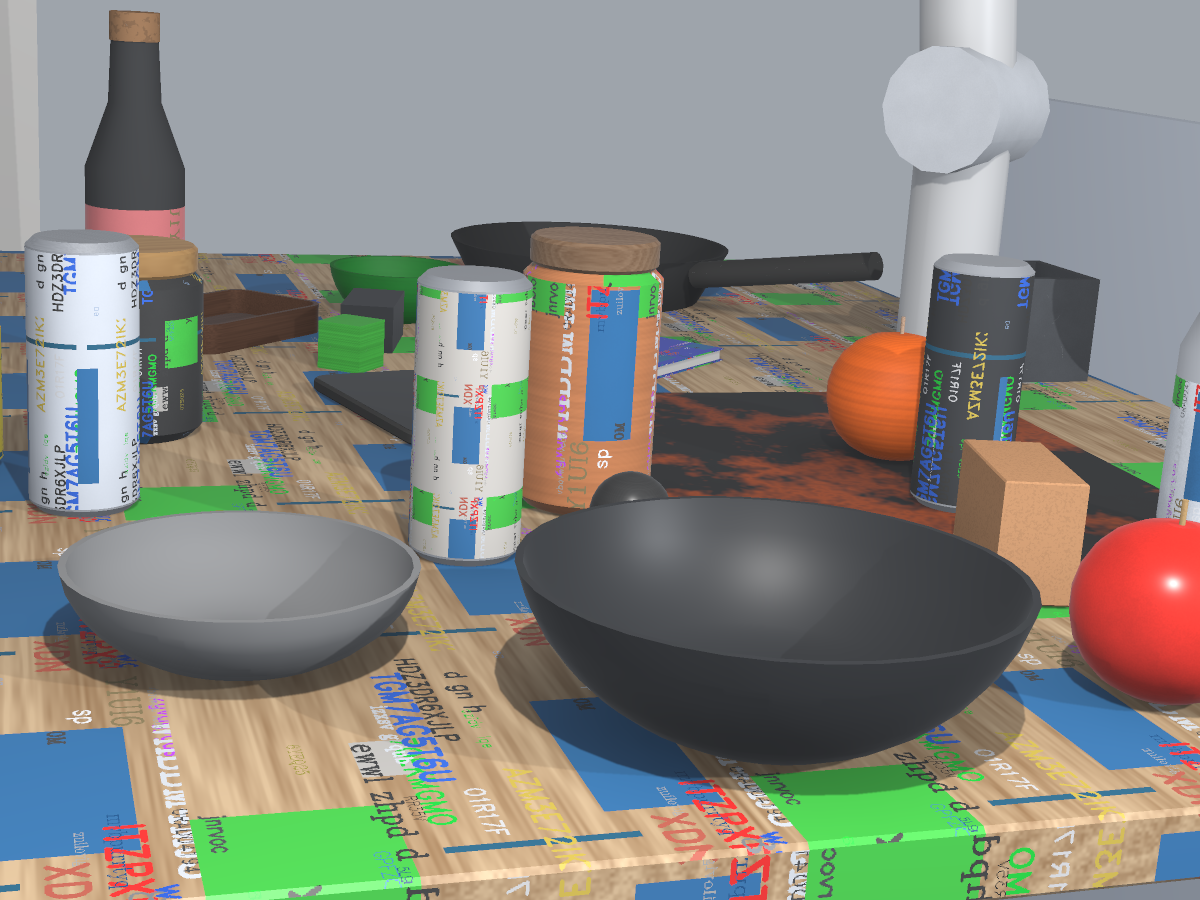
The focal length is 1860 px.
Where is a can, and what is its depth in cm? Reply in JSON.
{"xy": [82, 371], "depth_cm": 88.1}
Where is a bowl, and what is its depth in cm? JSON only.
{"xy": [774, 609], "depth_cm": 77.1}
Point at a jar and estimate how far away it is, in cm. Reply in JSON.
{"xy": [590, 361], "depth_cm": 92.4}
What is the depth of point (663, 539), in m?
0.77
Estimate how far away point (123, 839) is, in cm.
58.2
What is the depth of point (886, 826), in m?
0.62
